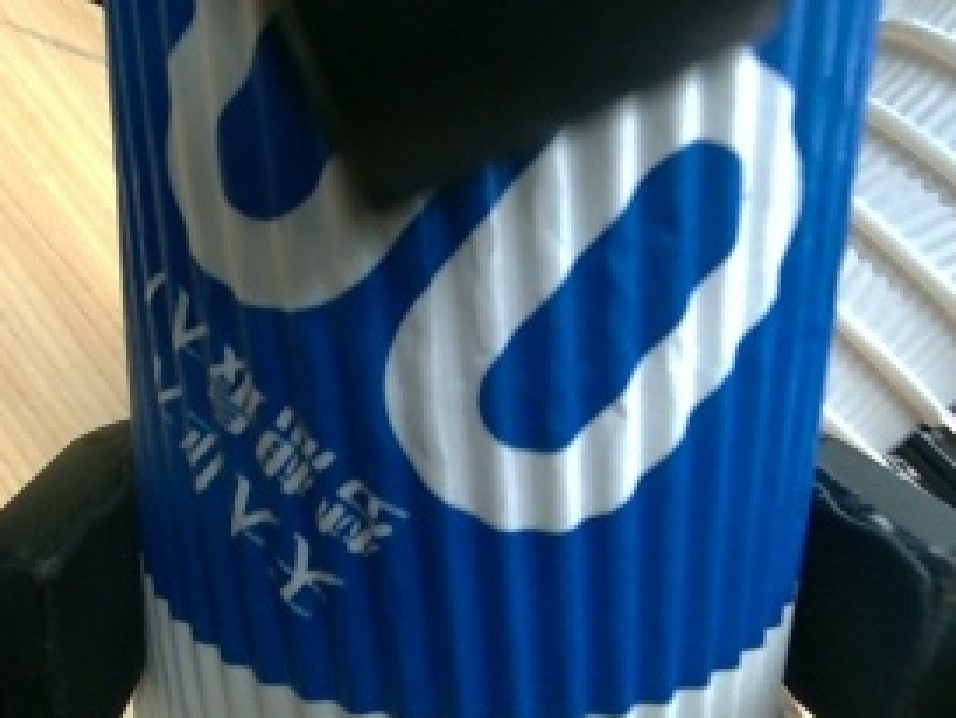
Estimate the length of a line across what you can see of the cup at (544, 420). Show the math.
Real size ~ 5.6 cm
Endpoints: (138, 420), (817, 420)
Size in the image = 817 - 138 = 679 px
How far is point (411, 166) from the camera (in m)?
0.047
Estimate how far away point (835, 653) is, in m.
0.074
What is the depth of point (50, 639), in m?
0.063
